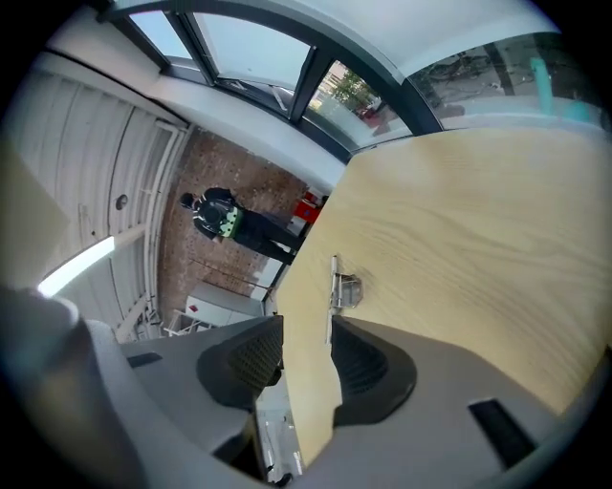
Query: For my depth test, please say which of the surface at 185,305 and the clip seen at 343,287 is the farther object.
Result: The surface at 185,305.
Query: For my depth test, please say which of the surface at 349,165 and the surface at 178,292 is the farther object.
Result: The surface at 178,292.
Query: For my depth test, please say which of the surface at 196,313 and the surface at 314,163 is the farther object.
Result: The surface at 196,313.
